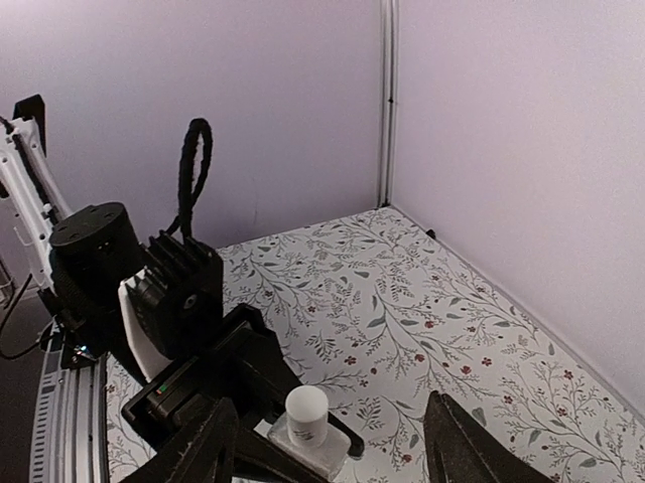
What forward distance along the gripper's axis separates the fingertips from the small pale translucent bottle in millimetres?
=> About 12 mm.
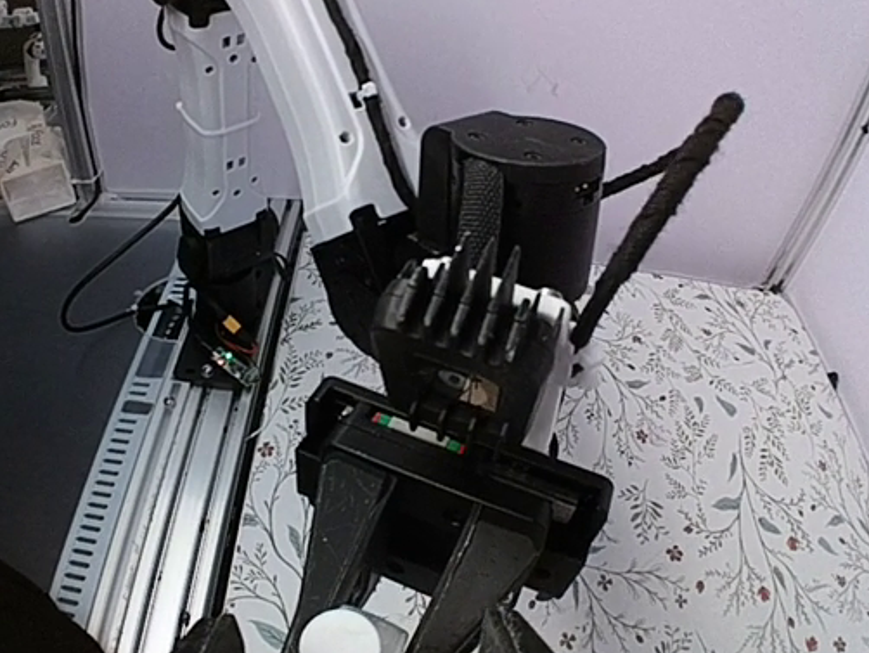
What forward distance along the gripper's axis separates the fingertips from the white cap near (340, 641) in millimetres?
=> About 12 mm.
